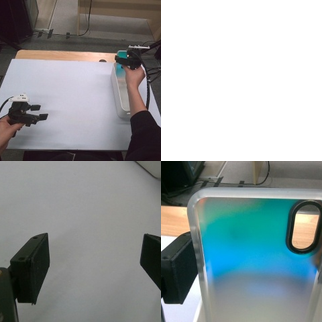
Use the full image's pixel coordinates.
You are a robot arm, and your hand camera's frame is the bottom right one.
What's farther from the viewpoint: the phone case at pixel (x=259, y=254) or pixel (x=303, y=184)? pixel (x=303, y=184)
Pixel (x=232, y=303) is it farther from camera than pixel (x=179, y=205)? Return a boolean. false
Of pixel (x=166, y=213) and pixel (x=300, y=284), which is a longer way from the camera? pixel (x=166, y=213)
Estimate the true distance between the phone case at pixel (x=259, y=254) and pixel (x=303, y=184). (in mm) 1519
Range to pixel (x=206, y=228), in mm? 80
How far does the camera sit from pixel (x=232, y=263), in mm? 89
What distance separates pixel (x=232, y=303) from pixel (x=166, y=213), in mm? 331
